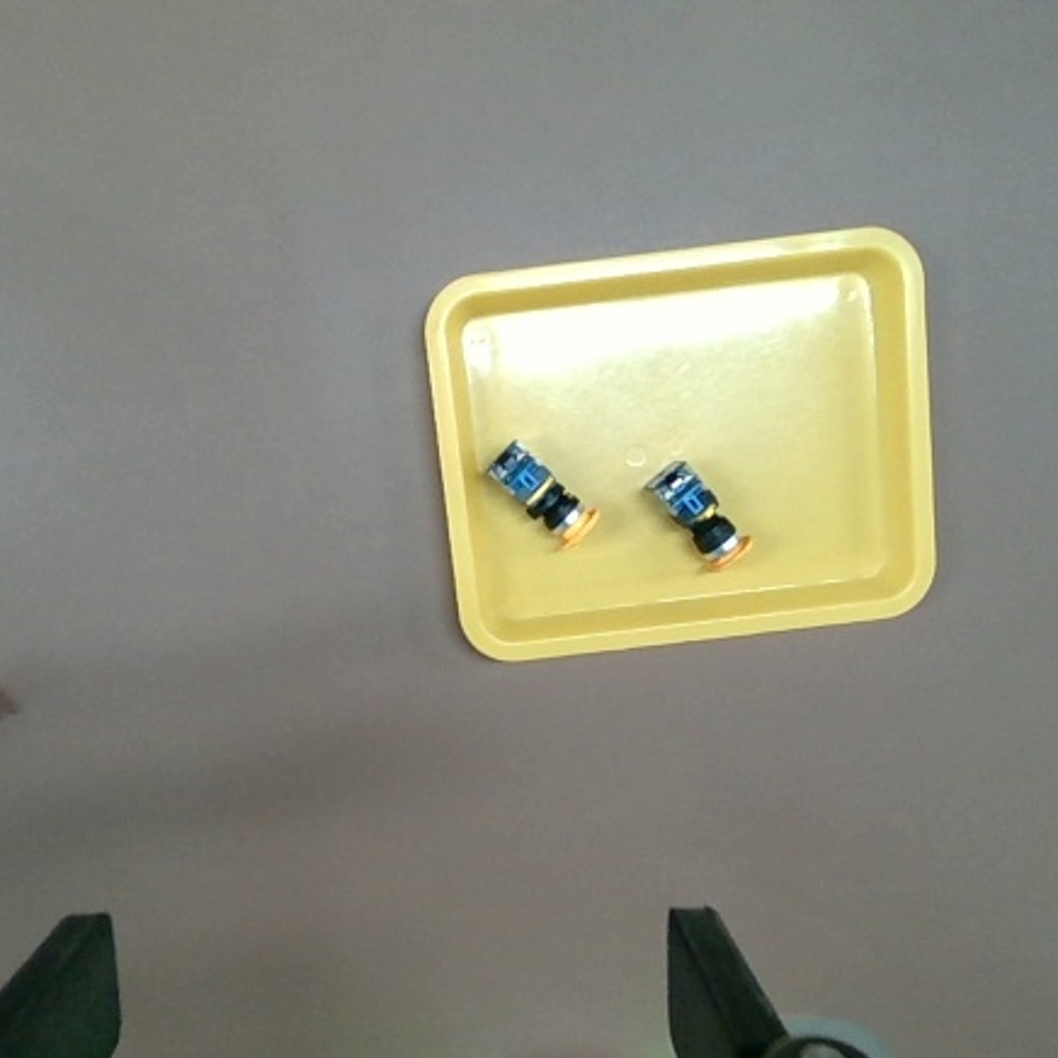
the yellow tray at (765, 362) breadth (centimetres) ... 33.4
